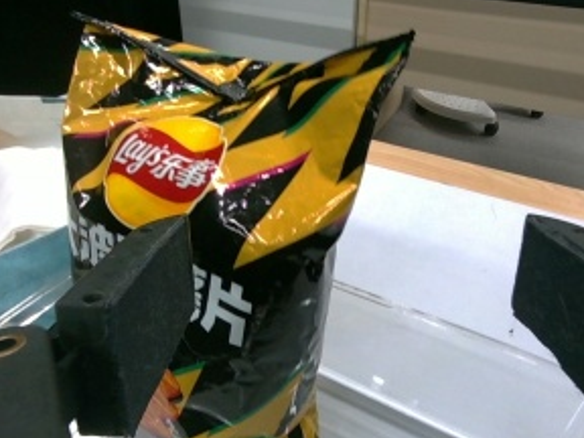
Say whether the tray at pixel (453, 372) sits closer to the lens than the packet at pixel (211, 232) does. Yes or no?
No
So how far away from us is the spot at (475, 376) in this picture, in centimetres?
26.8 centimetres
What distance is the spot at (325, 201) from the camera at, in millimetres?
145 millimetres
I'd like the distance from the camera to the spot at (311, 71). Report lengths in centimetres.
15.6 centimetres
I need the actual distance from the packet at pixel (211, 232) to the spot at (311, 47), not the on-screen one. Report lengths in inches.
60.0 inches
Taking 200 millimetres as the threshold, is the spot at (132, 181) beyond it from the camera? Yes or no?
No
